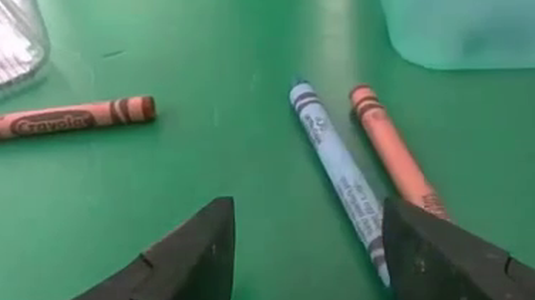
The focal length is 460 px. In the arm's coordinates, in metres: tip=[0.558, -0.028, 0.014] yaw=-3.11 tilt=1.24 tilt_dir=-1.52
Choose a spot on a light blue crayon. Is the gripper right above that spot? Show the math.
Light blue crayon: pixel (336, 168)
Where the gripper would land: (311, 252)
Error right in the image ≈ 0.009 m
Error up in the image ≈ 0.025 m
Image right, in the arm's axes = (cos(yaw), sin(yaw)) = (cos(-3.11), sin(-3.11)) = (-1.000, -0.032)
Image up, in the arm's axes = (-sin(yaw), cos(yaw)) = (0.032, -1.000)
Move = error right × image right + error up × image up = 0.009 × (-1.000, -0.032) + 0.025 × (0.032, -1.000) = (-0.008, -0.025) m
Goal = tip + move = (0.558, -0.028) + (-0.008, -0.025) = (0.550, -0.053) m
Length of the move = √((-0.008)² + (-0.025)²) = 0.026 m
Lined up (within 0.02 m)? 0.026 ≥ 0.02, so no
